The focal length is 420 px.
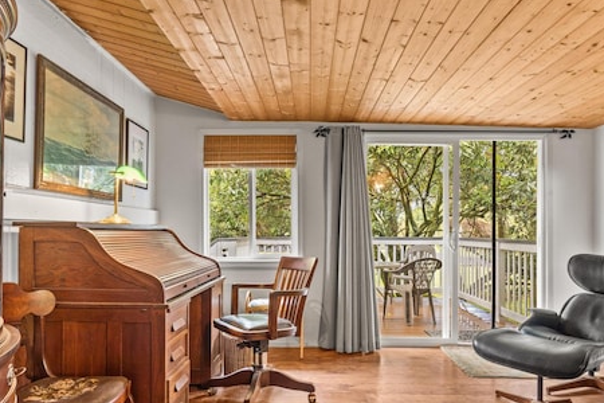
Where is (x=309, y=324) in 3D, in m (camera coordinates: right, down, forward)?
(0.07, 1.21, 4.07)

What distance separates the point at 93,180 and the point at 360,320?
253 centimetres

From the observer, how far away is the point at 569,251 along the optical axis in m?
4.04

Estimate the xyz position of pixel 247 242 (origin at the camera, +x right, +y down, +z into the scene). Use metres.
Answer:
(-0.55, 0.42, 4.22)

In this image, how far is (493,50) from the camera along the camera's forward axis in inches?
91.6

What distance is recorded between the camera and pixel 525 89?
9.75 feet

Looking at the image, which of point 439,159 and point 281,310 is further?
point 439,159

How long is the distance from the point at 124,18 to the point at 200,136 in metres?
1.71

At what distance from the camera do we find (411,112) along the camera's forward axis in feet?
12.1

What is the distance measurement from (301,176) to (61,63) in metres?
2.21

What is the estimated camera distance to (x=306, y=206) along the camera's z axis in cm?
413

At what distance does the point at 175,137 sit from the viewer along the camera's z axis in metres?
4.21

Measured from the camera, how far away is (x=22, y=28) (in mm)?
2284

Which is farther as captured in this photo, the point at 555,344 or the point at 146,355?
the point at 555,344

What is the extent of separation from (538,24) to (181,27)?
175 cm

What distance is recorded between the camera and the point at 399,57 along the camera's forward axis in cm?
246

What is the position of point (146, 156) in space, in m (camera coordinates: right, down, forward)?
(-1.46, -0.42, 3.98)

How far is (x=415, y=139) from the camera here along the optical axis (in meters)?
4.12

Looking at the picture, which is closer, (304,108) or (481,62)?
(481,62)

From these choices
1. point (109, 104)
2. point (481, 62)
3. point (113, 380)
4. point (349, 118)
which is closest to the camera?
point (113, 380)

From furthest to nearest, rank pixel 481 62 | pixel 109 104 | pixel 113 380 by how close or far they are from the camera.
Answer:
1. pixel 109 104
2. pixel 481 62
3. pixel 113 380

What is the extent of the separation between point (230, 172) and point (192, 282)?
76.9 inches

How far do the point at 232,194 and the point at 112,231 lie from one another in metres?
1.99
